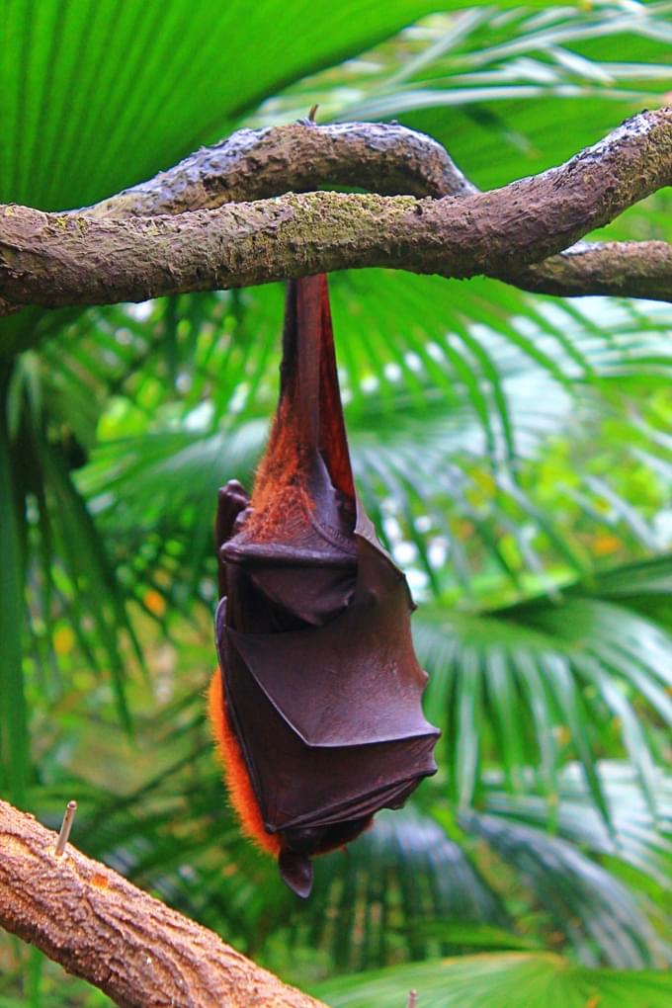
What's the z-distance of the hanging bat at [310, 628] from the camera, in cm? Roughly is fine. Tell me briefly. From the viewpoint of this photo, the hanging bat at [310, 628] is 92 centimeters away.
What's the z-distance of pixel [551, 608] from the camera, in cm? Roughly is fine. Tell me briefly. From the viewpoint of this photo, pixel [551, 608] is 116 centimeters away.
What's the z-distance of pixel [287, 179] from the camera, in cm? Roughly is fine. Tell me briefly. From the viewpoint of this photo, pixel [287, 179] is 72 centimeters away.
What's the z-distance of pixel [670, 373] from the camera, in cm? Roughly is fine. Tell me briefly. From the viewpoint of this photo, pixel [670, 373] is 115 centimeters away.
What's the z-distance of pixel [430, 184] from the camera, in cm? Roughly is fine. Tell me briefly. From the viewpoint of this photo, pixel [430, 184] is 73 centimeters away.
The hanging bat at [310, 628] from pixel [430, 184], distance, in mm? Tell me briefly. The distance from the hanging bat at [310, 628] to pixel [430, 184] is 285 millimeters.
